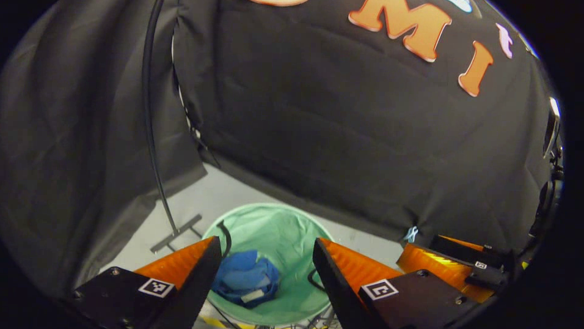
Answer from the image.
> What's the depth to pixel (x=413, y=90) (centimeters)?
From the lens, pixel (x=413, y=90) is about 60.7 centimeters away.
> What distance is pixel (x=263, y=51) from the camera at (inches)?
The distance between the lens and pixel (x=263, y=51) is 23.9 inches.
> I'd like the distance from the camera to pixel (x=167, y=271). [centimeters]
Pixel (x=167, y=271) is at a depth of 8.1 centimeters.
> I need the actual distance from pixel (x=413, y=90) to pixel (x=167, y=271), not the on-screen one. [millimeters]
From pixel (x=413, y=90) to pixel (x=167, y=271) it is 862 millimeters.
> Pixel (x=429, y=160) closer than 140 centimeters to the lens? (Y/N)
Y
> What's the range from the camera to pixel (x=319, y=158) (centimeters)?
The range from the camera to pixel (x=319, y=158) is 88.5 centimeters.
